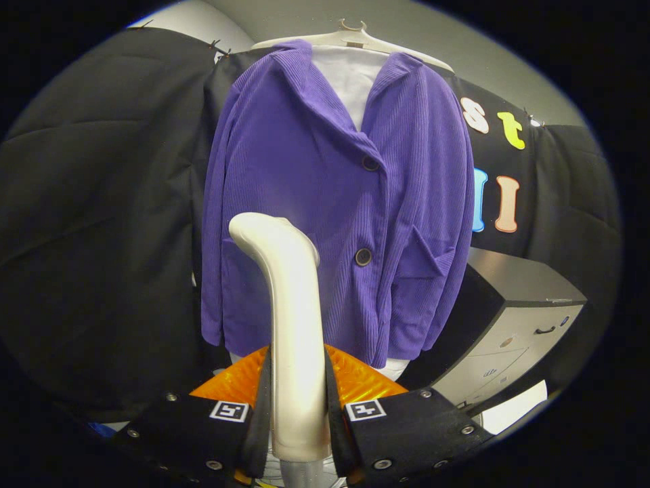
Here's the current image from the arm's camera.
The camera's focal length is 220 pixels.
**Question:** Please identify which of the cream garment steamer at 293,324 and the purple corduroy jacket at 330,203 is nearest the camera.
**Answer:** the cream garment steamer

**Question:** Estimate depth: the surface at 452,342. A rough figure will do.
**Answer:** 15 inches

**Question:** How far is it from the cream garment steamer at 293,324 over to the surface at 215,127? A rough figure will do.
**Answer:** 33 inches

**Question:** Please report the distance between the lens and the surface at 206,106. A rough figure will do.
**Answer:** 24 inches

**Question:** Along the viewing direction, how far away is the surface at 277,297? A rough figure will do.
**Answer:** 5 inches

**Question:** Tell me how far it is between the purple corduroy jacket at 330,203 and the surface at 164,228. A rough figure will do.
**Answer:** 25 inches

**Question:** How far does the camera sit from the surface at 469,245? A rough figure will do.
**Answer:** 11 inches

